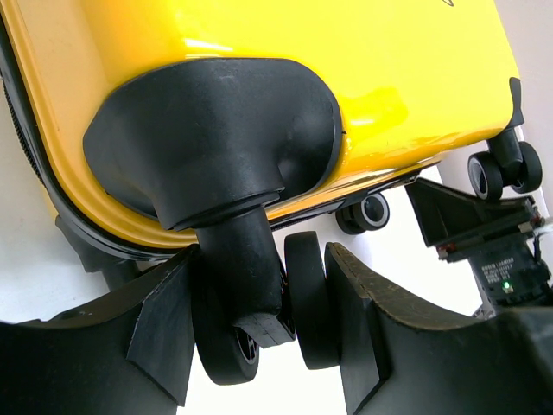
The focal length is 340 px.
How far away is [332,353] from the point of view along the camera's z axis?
114mm

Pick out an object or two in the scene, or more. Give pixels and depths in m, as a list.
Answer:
- luggage (346, 70): 0.133 m

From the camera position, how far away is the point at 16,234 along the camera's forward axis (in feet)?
0.79

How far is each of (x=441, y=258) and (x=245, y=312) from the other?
30.2 centimetres

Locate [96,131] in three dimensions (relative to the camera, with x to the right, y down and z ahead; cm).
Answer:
(-5.4, -2.5, 10.6)

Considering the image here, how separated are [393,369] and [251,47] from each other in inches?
3.85

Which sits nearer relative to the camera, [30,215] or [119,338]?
[119,338]

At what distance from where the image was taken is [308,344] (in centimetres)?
11.4

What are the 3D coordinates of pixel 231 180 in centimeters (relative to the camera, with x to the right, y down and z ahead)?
(-1.1, -0.9, 9.8)

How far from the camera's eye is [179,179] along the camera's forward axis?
0.325 ft

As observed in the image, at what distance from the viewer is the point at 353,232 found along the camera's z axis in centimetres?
42.3

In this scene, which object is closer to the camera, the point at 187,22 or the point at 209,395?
the point at 187,22

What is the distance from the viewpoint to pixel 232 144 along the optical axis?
3.89 inches

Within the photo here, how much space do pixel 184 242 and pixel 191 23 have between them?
0.278 ft

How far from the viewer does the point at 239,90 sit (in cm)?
10.0

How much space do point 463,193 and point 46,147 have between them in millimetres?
356

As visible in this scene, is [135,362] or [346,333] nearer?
[135,362]

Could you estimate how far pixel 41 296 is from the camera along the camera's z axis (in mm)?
241
